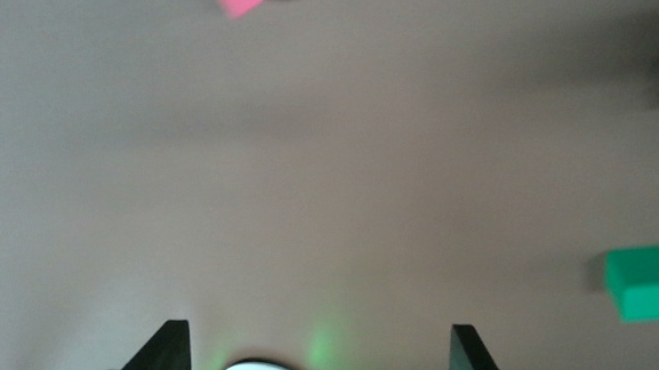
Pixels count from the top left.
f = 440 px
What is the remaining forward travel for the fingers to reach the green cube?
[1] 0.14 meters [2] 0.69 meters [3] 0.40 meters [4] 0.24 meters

[4]

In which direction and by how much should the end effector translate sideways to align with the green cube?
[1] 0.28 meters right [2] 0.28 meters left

[1]

